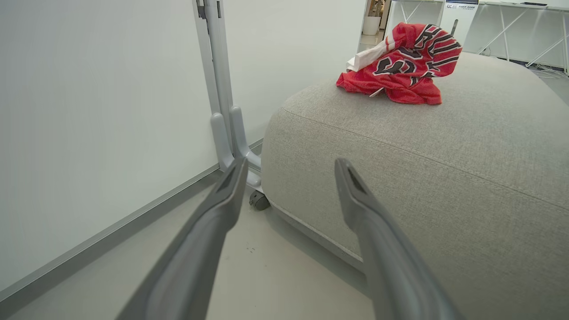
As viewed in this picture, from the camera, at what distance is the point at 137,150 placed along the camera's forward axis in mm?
467

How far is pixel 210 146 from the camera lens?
0.63m

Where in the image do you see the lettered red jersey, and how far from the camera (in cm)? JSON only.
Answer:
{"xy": [400, 66], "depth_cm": 33.9}

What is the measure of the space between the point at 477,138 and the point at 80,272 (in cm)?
78.1

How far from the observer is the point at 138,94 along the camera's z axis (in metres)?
0.43

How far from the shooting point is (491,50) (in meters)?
2.77

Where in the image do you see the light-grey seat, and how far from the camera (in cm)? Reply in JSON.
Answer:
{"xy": [422, 169], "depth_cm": 27.9}

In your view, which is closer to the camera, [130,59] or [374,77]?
[374,77]

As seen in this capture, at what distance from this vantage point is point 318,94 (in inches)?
16.54

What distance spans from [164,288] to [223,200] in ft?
0.10

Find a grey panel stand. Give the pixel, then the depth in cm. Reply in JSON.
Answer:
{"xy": [222, 89], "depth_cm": 59.9}

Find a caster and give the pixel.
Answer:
[259, 200]

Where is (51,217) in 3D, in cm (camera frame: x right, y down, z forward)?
(-42.9, 11.8, 37.6)

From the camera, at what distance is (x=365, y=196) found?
3.16 inches

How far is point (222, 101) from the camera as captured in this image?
61.3 cm

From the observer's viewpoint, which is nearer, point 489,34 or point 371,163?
point 371,163

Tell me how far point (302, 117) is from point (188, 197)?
461 mm

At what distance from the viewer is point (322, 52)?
94.7cm

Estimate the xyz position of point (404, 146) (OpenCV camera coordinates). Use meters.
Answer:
(0.164, -0.010, 0.297)

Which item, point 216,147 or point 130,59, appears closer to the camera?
point 130,59

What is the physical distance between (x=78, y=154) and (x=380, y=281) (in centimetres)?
51.8
